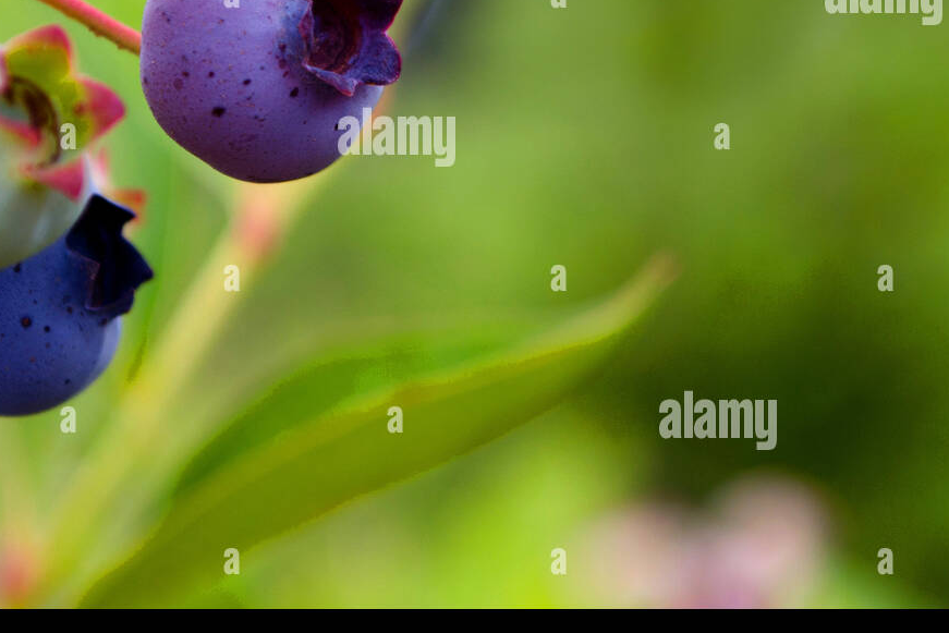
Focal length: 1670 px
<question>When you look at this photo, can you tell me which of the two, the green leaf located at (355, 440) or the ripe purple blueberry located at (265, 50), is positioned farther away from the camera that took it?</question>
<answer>the green leaf</answer>
